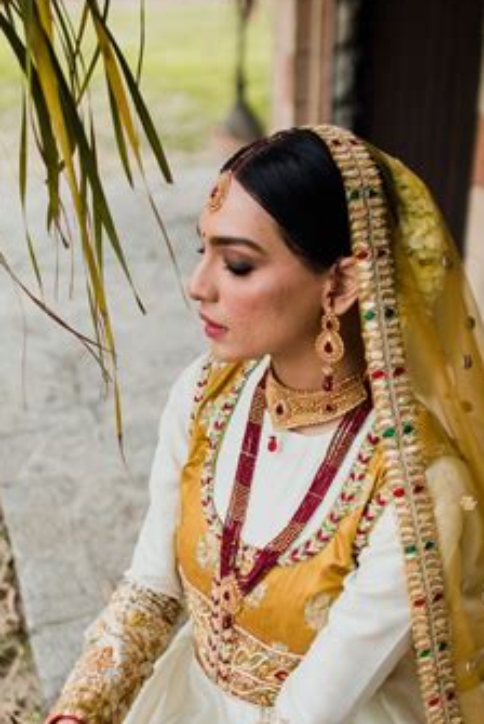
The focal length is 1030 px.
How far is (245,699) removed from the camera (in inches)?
71.2

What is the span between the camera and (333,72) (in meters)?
5.10

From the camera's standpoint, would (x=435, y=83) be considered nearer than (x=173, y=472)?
No

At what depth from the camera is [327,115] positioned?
5217 millimetres

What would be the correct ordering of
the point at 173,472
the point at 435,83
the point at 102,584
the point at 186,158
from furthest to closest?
the point at 186,158
the point at 435,83
the point at 102,584
the point at 173,472

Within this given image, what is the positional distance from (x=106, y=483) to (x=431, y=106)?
6.81ft

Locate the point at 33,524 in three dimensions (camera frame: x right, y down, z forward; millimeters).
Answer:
(-801, 623, 3951)

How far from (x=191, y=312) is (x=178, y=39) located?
44.2ft

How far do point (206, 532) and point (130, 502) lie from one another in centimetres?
235

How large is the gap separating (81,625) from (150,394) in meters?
1.79

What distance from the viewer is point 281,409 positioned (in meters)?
1.81

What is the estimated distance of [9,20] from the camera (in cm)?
149

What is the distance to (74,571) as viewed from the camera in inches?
144

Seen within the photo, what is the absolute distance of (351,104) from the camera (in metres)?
5.11

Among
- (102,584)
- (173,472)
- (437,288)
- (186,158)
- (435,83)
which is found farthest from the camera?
(186,158)

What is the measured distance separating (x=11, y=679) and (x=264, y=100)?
444 inches

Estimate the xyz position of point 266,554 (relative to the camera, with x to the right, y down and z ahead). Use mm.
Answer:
(42, 324, 1736)

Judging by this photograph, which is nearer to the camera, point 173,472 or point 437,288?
point 437,288

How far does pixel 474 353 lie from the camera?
5.76ft

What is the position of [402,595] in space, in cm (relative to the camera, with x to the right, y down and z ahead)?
(25, 36, 157)

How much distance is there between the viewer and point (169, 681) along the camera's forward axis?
1.97 m

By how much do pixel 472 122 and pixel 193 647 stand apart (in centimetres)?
269
